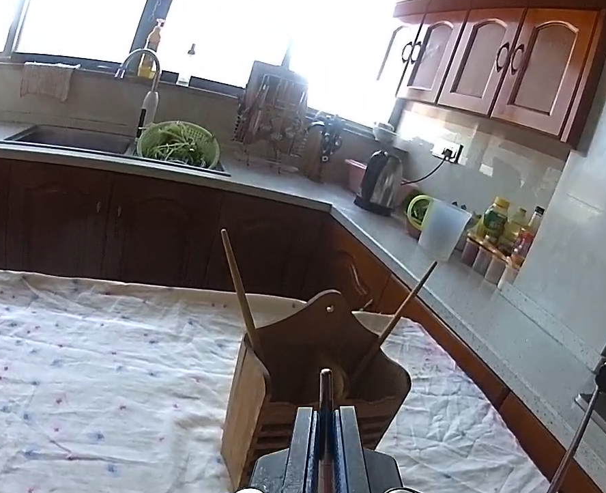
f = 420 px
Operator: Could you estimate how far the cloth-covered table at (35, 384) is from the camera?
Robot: 370 millimetres
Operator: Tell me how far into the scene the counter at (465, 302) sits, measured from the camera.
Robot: 900 millimetres
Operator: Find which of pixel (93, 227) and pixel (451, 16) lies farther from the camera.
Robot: pixel (451, 16)
